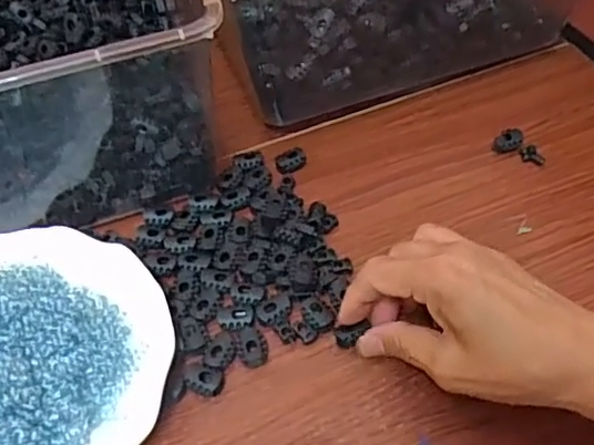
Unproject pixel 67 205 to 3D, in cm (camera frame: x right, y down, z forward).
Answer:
(-16.0, -1.2, 44.0)

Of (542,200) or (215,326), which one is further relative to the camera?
(542,200)

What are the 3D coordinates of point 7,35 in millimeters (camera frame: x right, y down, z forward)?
(-236, -152, 516)

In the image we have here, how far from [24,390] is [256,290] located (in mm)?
140

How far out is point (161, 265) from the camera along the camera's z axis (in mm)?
407

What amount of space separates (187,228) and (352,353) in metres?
0.140

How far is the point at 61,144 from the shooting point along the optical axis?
47.3 cm

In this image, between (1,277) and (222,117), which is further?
(222,117)

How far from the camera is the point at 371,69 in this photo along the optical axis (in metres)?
0.462

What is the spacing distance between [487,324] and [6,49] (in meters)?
0.418

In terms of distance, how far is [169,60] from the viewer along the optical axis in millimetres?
478

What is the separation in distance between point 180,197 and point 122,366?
0.135 meters

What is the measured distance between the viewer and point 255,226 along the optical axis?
0.422m

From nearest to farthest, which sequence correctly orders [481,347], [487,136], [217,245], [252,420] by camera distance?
1. [481,347]
2. [252,420]
3. [217,245]
4. [487,136]

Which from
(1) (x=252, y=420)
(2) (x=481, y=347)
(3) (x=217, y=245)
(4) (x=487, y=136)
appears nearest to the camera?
(2) (x=481, y=347)

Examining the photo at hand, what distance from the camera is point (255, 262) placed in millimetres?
404

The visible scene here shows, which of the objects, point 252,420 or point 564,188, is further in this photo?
point 564,188

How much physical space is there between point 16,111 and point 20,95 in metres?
0.013

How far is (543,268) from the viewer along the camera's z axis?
0.398 m

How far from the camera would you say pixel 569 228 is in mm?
413

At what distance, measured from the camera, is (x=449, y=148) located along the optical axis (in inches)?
18.40

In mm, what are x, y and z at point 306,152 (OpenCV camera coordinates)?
(7, -52, 468)

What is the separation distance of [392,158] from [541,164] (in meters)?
0.104
